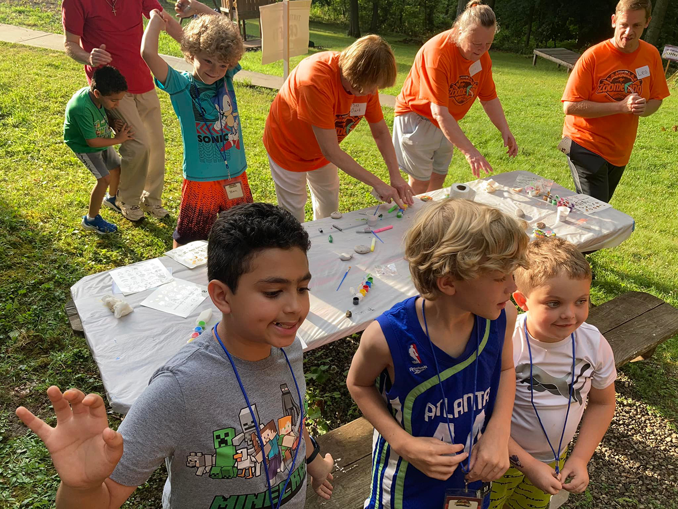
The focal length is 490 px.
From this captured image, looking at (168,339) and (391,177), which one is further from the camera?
(391,177)

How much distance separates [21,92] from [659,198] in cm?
890

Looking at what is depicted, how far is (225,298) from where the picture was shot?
1.33m

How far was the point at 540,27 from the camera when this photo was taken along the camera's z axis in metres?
18.4

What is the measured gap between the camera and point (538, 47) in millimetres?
17906

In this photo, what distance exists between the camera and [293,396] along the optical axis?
56.9 inches

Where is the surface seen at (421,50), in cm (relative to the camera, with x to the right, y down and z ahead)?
(63, -156, 379)

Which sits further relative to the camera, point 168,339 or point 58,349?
point 58,349

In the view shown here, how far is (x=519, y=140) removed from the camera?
25.4ft

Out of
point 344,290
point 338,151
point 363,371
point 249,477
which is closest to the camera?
point 249,477

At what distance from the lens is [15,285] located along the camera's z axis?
3672 millimetres

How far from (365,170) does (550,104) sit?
8095 millimetres

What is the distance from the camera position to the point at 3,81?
765cm

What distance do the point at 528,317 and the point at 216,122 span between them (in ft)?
7.27

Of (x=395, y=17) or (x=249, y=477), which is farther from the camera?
(x=395, y=17)

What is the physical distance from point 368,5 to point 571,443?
68.6 ft

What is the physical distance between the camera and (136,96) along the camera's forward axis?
4.45m

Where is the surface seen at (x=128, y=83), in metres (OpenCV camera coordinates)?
(-1.85, -1.50, 4.35)

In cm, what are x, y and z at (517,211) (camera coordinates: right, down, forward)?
(122, -29, 338)

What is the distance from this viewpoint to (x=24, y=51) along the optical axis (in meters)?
9.24

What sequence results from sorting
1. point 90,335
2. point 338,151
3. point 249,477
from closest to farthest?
point 249,477, point 90,335, point 338,151

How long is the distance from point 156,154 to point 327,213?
194cm

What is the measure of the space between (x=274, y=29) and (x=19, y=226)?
360cm
